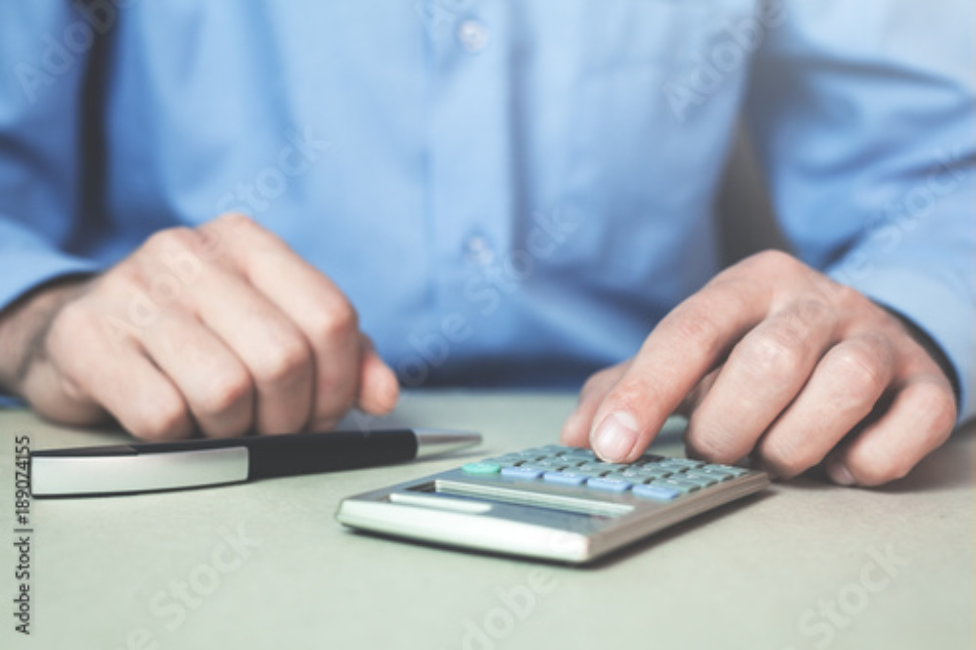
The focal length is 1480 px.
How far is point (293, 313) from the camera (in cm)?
50.0
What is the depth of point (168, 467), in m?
0.43
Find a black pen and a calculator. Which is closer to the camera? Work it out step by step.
Black pen: at (227, 461), depth ≈ 43.9 cm
Calculator: at (551, 504), depth ≈ 39.4 cm
Compare the depths: 39.4 < 43.9
Closer to the camera: calculator
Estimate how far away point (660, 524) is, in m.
0.39
